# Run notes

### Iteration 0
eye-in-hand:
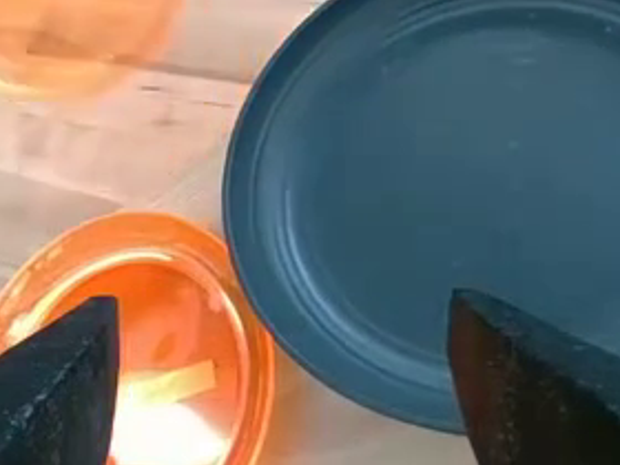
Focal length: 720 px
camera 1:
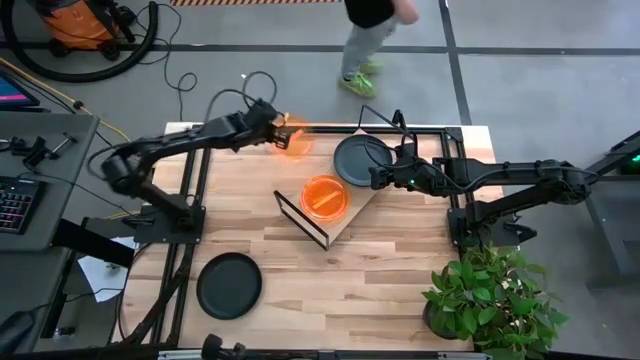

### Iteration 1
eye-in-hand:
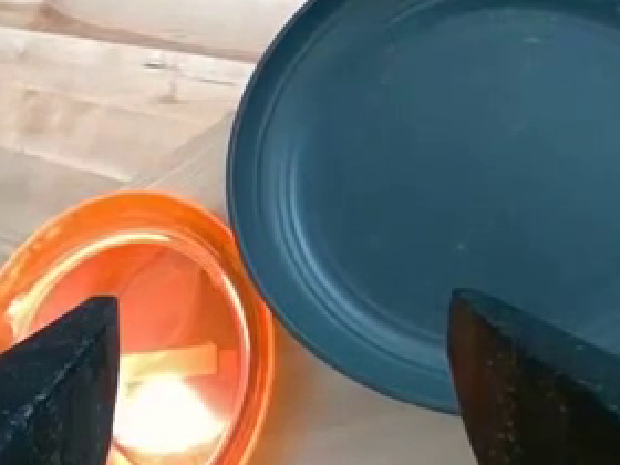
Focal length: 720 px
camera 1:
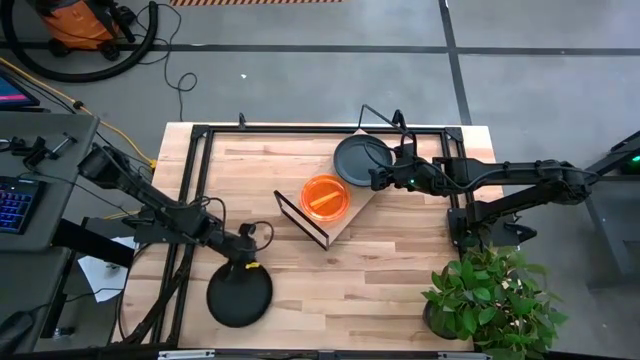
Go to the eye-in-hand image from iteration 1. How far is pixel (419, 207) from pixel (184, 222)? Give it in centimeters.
Straight line: 10.8 cm.
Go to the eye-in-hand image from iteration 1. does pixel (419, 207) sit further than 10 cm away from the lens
yes
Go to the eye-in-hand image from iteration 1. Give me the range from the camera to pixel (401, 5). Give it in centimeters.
That's 30.7 cm.
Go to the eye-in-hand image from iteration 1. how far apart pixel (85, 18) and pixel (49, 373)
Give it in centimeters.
I'd say 45.7 cm.
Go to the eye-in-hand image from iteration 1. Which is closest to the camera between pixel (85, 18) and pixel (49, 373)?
Going with pixel (49, 373).
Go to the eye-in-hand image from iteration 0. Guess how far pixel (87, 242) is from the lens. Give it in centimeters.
Its depth is about 33.9 cm.
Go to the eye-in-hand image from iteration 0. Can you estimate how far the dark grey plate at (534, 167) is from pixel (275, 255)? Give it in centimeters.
They're about 10.2 cm apart.
